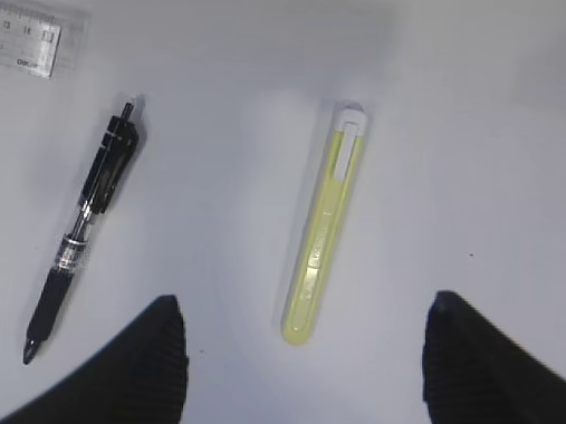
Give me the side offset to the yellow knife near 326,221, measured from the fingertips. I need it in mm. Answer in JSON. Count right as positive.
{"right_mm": 16}
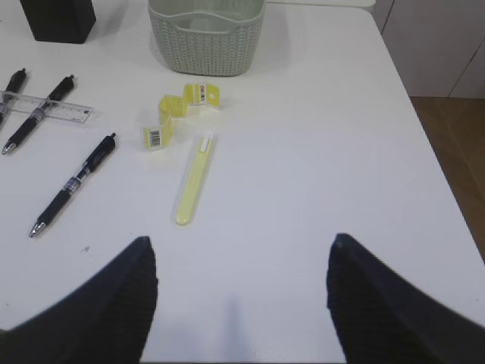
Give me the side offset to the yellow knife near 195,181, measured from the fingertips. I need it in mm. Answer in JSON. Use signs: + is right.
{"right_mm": -45}
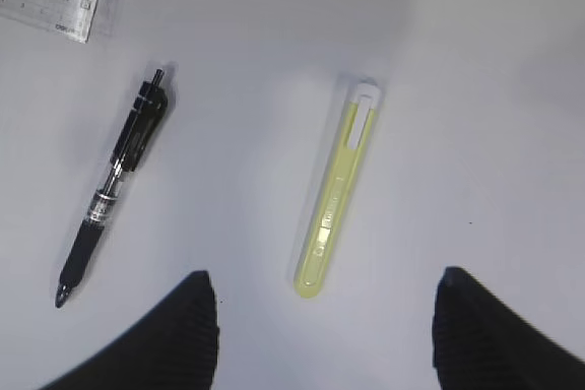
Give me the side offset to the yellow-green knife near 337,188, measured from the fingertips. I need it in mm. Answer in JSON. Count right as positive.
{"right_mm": 12}
